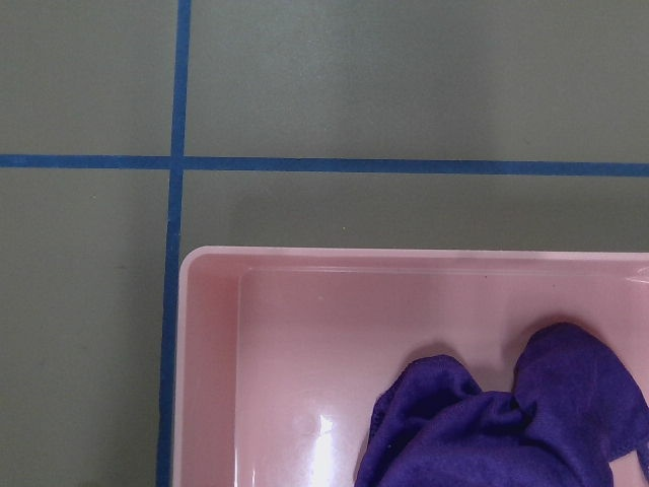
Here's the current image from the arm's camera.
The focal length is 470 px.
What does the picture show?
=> A crumpled purple cloth lies in a pink plastic tray on a grey surface marked with crossing blue lines.
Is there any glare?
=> Yes, a bright reflection shows on the shiny bottom of the container.
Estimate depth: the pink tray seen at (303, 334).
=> It's 33.8 centimeters away.
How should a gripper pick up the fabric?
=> Pinch one of its raised folds and lift it gently.
